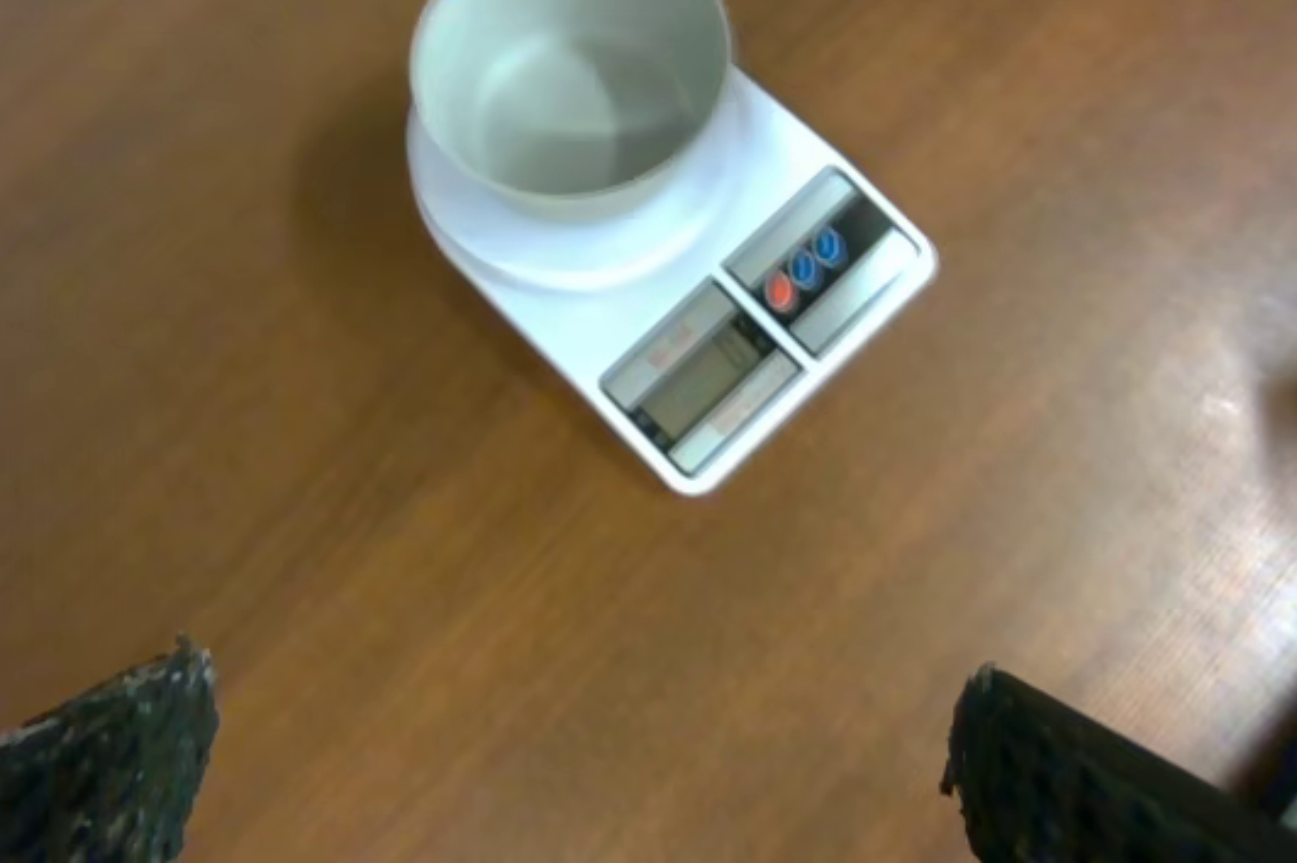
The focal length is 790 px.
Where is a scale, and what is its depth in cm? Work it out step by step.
Position in the image: (696, 303)
Opposite edges: (527, 338), (772, 97)
Size in pixels = sqrt((772 - 527)^2 + (338 - 97)^2) = 344 px
Real size: about 15.3 cm
Distance = focal length * real size / size in pixels = 790 * 15.3 / 344 = 35.1 cm
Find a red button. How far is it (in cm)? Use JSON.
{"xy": [781, 293], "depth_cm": 33.4}
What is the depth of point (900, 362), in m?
0.343
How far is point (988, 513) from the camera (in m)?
0.326
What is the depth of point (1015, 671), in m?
0.312
